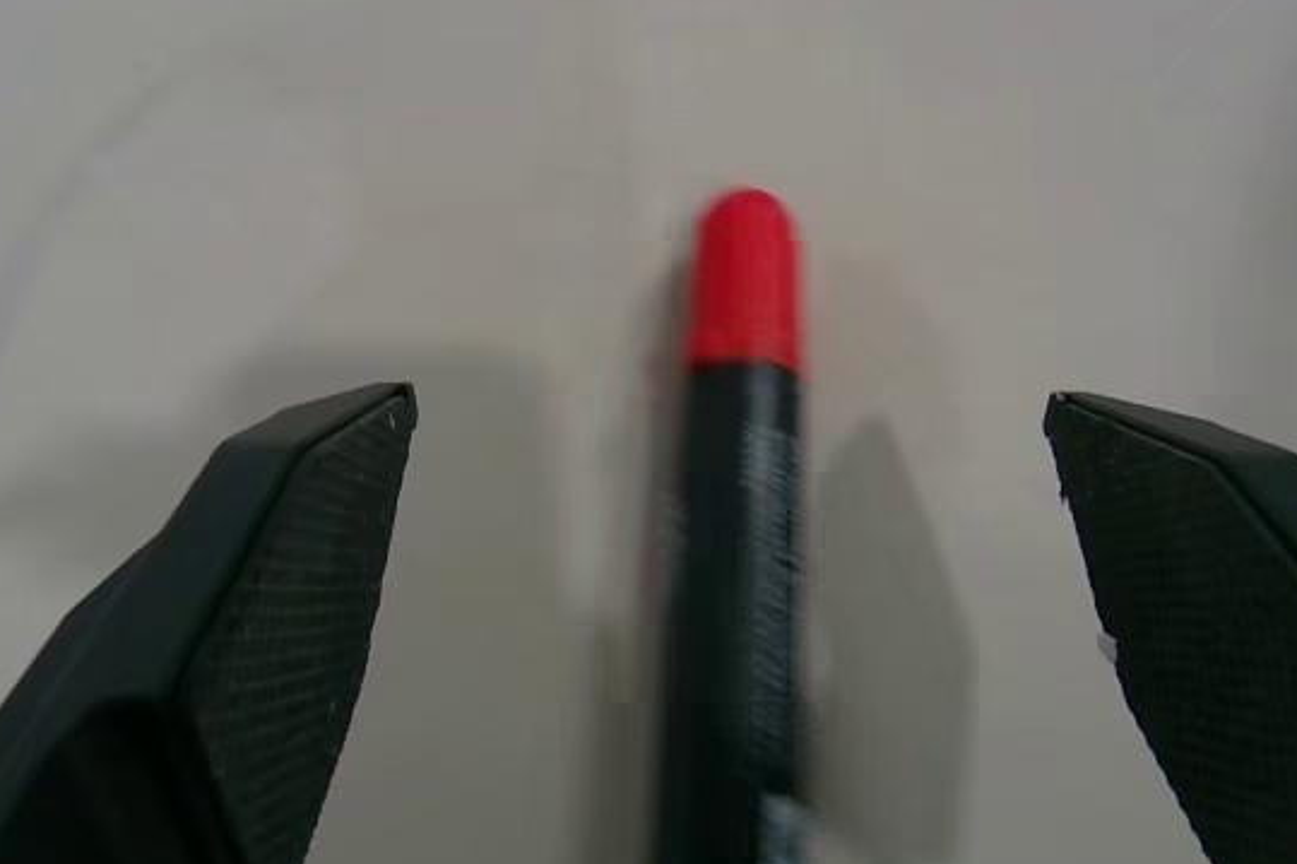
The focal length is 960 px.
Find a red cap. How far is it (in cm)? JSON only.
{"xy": [749, 241], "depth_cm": 15.2}
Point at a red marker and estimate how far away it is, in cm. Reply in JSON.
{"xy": [732, 814], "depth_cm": 11.2}
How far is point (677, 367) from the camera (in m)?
0.16
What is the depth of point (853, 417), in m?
0.15
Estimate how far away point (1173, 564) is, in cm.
7.9
